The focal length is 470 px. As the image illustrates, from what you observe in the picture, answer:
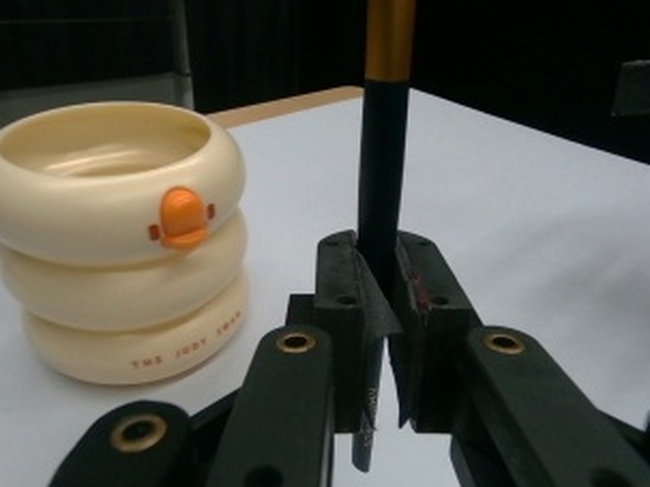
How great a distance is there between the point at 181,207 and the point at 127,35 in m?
1.72

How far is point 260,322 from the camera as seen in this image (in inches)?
9.69

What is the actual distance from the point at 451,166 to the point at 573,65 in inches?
23.01

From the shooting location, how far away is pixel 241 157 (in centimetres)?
19.9

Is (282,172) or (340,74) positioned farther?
(340,74)

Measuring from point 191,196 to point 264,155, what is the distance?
0.27 metres

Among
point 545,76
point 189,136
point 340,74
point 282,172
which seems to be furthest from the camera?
point 340,74

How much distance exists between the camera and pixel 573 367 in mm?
237

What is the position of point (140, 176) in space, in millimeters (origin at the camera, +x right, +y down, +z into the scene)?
(-64, -23, 160)

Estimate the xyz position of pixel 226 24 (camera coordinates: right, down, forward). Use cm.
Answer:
(-45.6, -100.8, 215.2)

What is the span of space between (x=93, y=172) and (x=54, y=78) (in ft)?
5.12

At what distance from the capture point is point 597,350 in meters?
0.25

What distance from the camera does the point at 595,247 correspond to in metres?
0.34

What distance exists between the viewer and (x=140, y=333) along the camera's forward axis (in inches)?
7.41

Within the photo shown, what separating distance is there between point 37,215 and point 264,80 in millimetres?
2434

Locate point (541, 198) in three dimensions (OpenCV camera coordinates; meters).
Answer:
(0.189, -0.039, 0.406)

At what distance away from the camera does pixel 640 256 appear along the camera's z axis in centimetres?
33.8

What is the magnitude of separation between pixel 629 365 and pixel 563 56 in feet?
2.61

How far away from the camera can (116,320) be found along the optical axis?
0.580 feet

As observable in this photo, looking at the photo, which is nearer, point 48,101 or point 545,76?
point 545,76

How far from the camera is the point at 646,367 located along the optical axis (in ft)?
0.79

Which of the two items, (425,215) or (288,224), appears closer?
(288,224)

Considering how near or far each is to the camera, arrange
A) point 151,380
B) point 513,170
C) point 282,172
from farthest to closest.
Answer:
point 513,170, point 282,172, point 151,380
